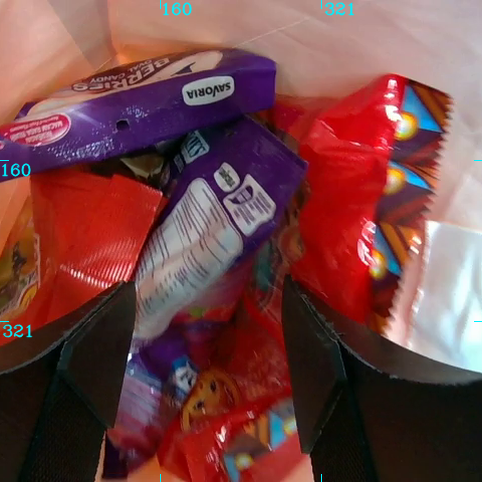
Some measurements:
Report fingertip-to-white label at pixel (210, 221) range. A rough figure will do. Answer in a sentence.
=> The fingertips are 3cm from the white label at pixel (210, 221).
